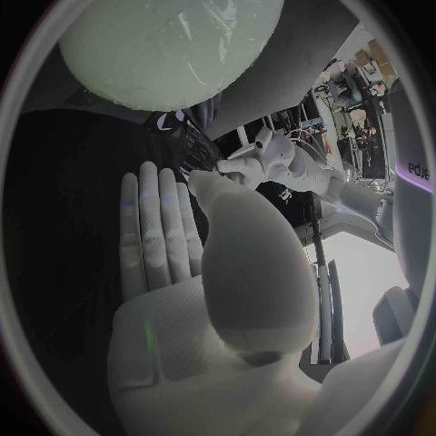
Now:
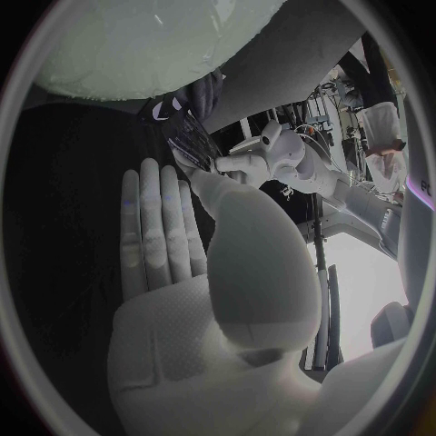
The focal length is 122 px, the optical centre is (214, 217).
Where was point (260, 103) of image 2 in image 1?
[255, 111]
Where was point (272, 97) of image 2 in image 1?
[267, 105]
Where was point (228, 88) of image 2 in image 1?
[226, 99]
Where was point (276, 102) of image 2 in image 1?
[271, 109]
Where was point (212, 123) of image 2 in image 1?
[212, 132]
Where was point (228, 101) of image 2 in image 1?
[226, 111]
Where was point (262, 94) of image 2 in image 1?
[256, 102]
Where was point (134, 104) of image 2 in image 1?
[141, 114]
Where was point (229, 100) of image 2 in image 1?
[226, 110]
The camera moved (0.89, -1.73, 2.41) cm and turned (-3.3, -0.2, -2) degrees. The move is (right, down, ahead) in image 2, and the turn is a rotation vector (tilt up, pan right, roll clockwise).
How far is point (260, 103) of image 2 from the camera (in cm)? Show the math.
Match in image 1: (255, 111)
Lens distortion: too large to triangulate
Estimated depth ≈ 40.0 cm
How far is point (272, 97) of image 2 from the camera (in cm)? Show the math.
Match in image 1: (267, 105)
Lens distortion: too large to triangulate
Estimated depth ≈ 36.8 cm
